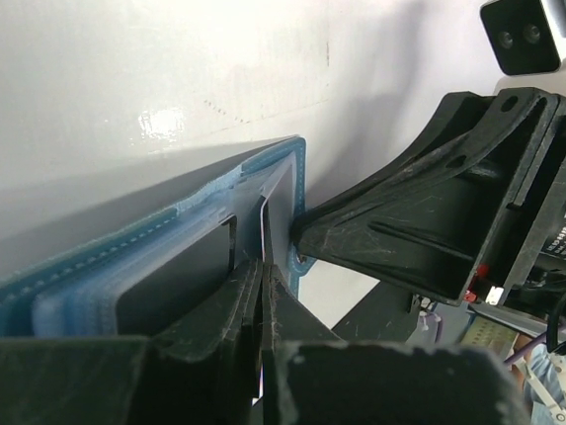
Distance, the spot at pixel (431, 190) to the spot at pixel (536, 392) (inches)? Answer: ~59.0 inches
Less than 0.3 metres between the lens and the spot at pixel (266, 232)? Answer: yes
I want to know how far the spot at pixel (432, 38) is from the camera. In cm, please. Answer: ~27.7 centimetres
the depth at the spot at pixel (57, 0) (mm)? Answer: ~100 millimetres
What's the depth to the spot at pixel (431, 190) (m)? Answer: ~0.178 metres
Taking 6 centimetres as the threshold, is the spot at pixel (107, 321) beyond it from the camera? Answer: yes
